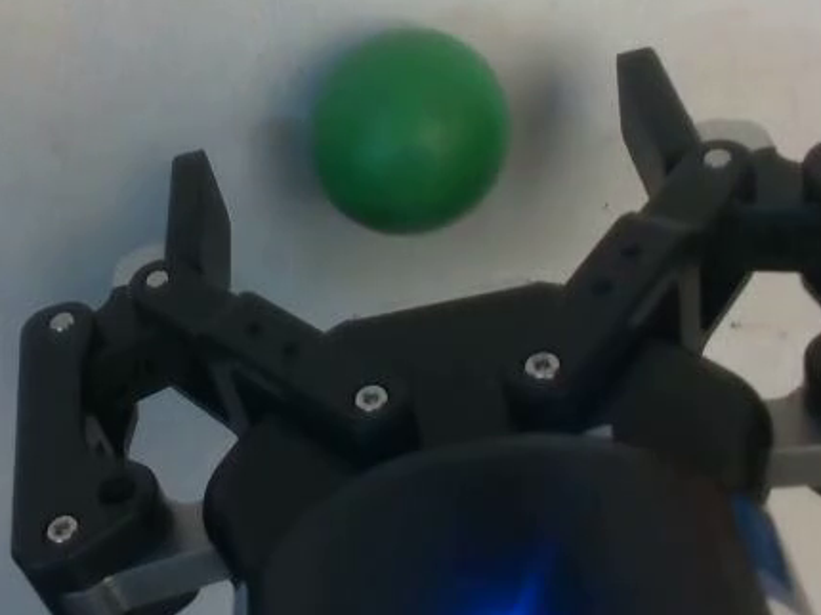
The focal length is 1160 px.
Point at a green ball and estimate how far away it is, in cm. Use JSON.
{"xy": [411, 128], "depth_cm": 22.3}
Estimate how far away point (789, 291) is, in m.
0.307
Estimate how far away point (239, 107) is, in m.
0.261
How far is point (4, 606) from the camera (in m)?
0.371
